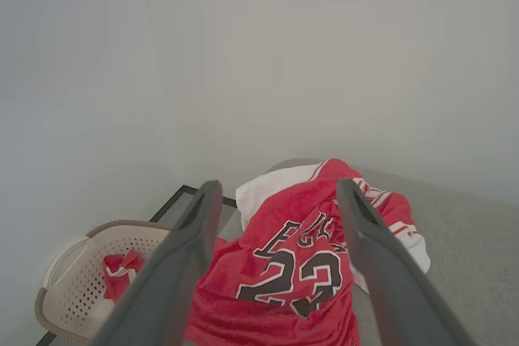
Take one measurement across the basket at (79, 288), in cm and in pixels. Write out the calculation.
Physical size ~ 24.3 cm
Edges: (49, 331), (129, 220)
Size in pixels = sqrt((129 - 49)**2 + (331 - 220)**2) = 137 px
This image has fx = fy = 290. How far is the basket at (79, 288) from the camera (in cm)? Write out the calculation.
Depth = focal length * physical size / size in pixels = 290 * 24.3 / 137 = 51.4 cm
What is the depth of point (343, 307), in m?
0.266
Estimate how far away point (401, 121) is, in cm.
54.3
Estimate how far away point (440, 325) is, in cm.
5.3
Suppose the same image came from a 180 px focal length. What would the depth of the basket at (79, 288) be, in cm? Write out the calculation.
Depth = focal length * physical size / size in pixels = 180 * 24.3 / 137 = 31.9 cm
